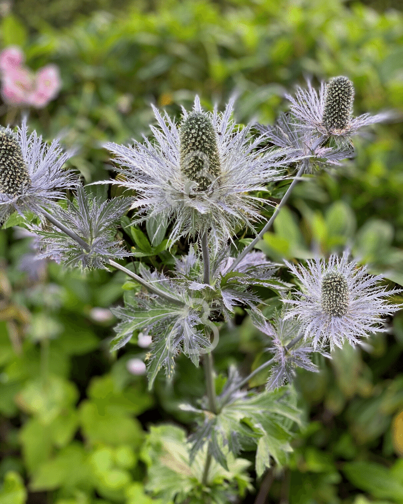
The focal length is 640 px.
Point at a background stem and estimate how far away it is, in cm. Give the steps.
Position in the image: (279, 206)
Endpoints: (229, 270), (323, 137)
Apparent size = √((323 − 229)² + (270 − 137)²) = 163 px
Actual size ≈ 8.3 cm
Distance = focal length × actual size ÷ apparent size = 640 × 8.3 ÷ 163 = 32.6 cm
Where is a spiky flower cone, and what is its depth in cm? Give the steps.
Position in the image: (199, 150)
Endpoints: (194, 112), (204, 190)
Apparent size = √((204 − 194)² + (190 − 112)²) = 79 px
Actual size ≈ 3.7 cm
Distance = focal length × actual size ÷ apparent size = 640 × 3.7 ÷ 79 = 30.0 cm
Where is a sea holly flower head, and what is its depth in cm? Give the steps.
Position in the image: (200, 172)
Endpoints: (119, 169), (279, 177)
Apparent size = √((279 − 119)² + (177 − 169)²) = 160 px
Actual size ≈ 7.6 cm
Distance = focal length × actual size ÷ apparent size = 640 × 7.6 ÷ 160 = 30.4 cm
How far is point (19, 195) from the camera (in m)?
0.301
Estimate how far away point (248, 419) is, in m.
0.395
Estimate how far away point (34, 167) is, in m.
0.321
